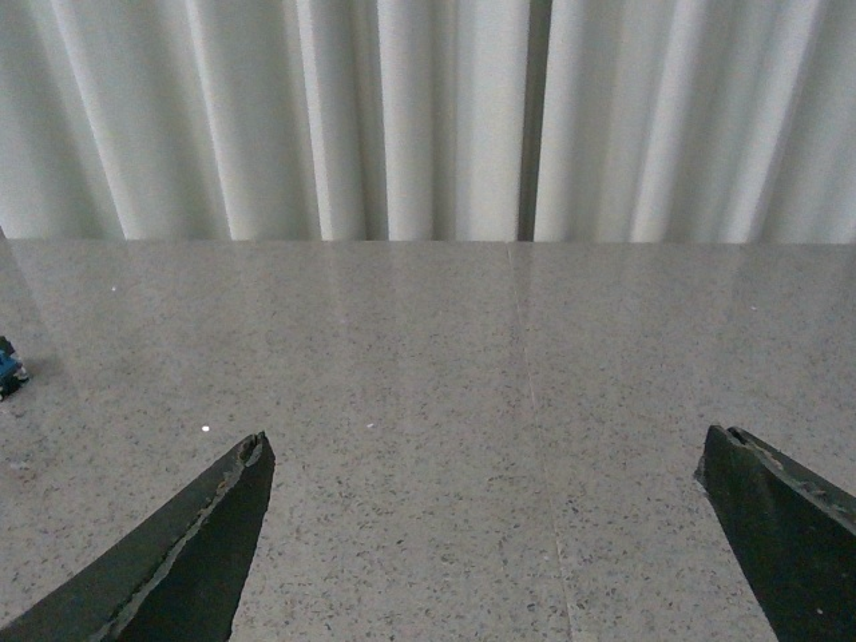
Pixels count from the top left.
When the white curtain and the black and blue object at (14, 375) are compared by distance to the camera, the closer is the black and blue object.
